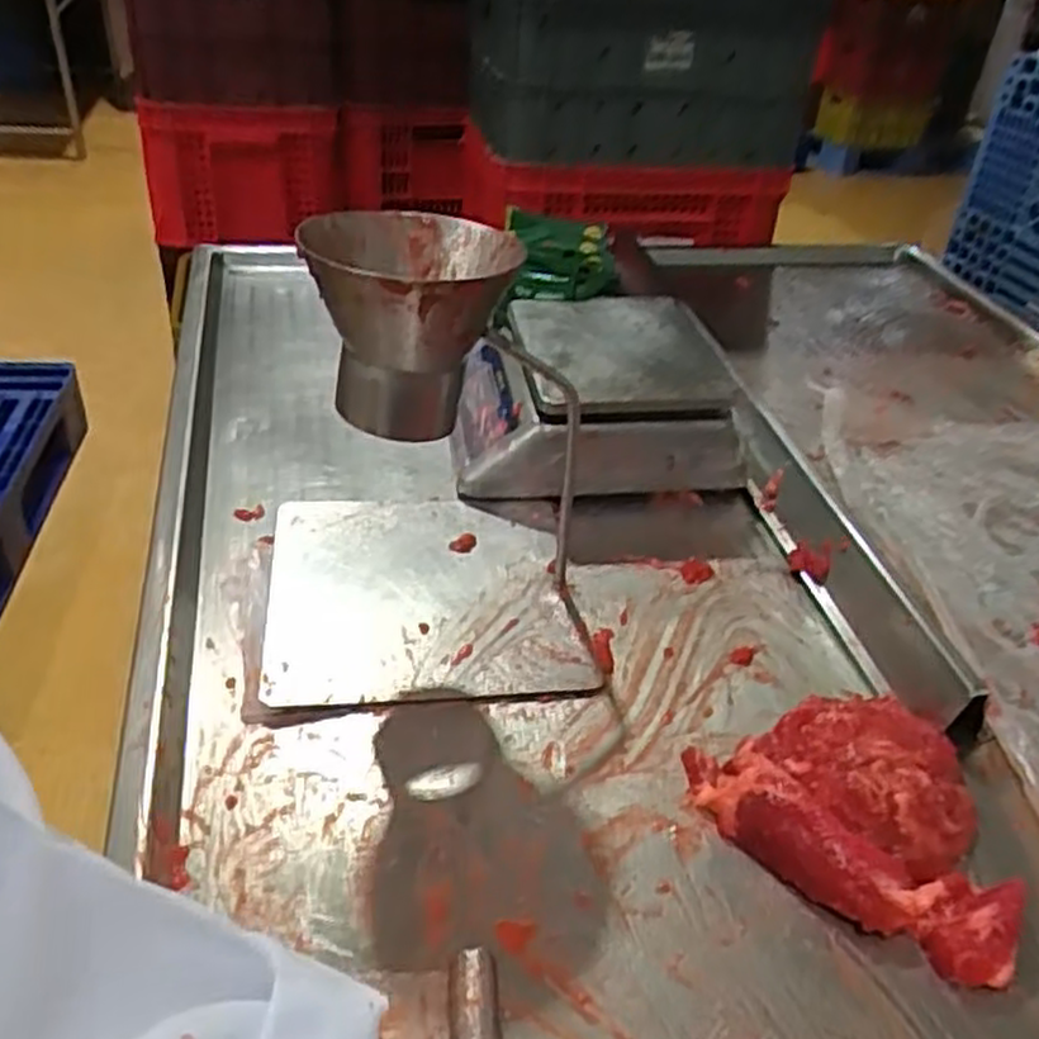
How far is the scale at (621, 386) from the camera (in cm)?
93.0
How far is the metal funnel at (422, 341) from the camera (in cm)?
62.9
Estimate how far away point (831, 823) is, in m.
0.580
